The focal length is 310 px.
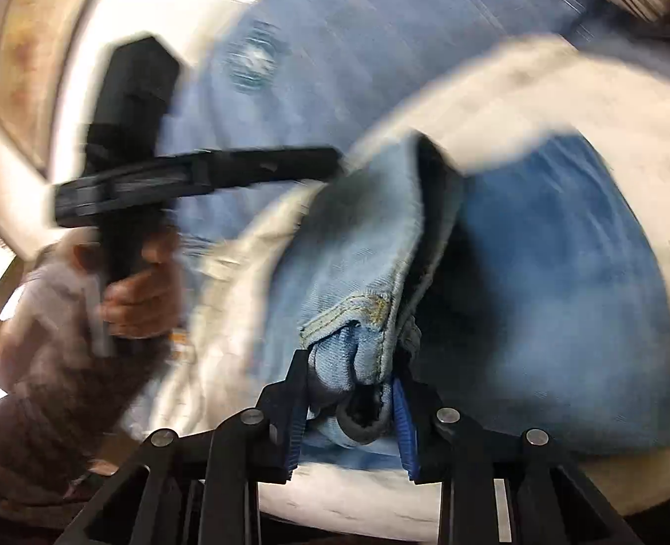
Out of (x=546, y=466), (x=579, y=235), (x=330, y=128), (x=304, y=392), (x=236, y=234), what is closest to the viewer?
(x=546, y=466)

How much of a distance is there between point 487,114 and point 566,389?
0.891 ft

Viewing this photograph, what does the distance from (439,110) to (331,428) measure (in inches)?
15.31

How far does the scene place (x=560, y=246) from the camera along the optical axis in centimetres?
12.8

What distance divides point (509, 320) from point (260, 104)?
1.980 feet

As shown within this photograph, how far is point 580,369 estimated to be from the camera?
0.098 meters

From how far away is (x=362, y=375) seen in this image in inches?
3.93

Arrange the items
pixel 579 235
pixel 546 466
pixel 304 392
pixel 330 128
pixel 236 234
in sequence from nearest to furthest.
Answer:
pixel 546 466, pixel 304 392, pixel 579 235, pixel 330 128, pixel 236 234

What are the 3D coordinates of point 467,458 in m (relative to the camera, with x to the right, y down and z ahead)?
(0.032, 0.045, 0.059)

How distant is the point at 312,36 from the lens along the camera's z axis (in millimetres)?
437

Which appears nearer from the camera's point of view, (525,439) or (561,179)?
(525,439)

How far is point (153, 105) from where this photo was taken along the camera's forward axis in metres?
0.107

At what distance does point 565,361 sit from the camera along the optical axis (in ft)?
0.348

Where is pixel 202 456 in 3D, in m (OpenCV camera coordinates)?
(-0.036, 0.049, 0.065)

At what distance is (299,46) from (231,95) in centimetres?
19.4

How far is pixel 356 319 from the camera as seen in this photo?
10.3 cm

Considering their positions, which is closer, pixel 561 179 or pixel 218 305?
pixel 561 179

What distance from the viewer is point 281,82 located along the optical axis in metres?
0.509

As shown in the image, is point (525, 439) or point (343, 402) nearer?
point (525, 439)

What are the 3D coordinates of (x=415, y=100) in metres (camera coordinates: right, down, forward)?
(0.128, -0.280, 0.428)

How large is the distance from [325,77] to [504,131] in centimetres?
38.0

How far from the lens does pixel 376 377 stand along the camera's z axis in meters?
0.100

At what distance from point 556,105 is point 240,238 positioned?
2.288 ft
